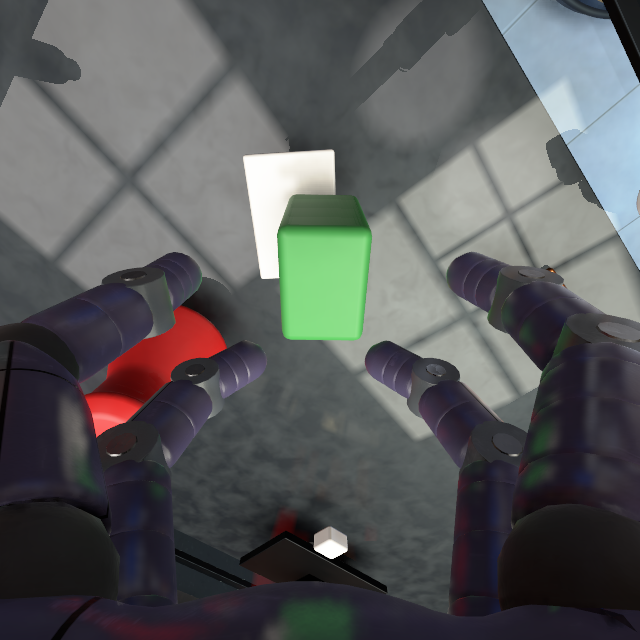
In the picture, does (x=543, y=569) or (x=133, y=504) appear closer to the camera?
(x=543, y=569)

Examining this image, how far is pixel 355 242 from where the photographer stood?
241 mm

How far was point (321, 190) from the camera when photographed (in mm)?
341

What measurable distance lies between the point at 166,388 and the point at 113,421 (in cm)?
21.3

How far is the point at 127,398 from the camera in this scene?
300 mm

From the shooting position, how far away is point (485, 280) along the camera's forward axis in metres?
0.123

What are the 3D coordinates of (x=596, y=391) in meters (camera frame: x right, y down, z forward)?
(0.049, 0.013, 0.060)

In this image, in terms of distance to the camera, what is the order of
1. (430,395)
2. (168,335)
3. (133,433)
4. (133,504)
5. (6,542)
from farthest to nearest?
(168,335) → (430,395) → (133,433) → (133,504) → (6,542)

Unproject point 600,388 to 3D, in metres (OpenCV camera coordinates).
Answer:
(0.050, 0.012, 0.060)

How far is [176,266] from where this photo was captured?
12.9 centimetres

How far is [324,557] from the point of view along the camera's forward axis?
2.179ft

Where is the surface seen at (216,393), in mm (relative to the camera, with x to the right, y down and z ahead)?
(-43, 31, 141)

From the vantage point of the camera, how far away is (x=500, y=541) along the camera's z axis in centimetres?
7.9

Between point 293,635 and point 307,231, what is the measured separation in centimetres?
23.0

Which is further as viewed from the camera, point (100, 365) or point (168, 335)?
point (168, 335)

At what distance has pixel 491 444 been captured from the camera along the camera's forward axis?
105mm

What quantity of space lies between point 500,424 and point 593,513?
7.7 centimetres

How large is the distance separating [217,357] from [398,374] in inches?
3.15

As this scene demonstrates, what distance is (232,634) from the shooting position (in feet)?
0.088

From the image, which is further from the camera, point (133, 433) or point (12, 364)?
point (133, 433)

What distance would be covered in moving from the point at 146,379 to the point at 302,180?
0.254 metres

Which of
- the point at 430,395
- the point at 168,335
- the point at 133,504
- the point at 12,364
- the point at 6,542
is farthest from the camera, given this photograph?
the point at 168,335

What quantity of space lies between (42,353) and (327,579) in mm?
826
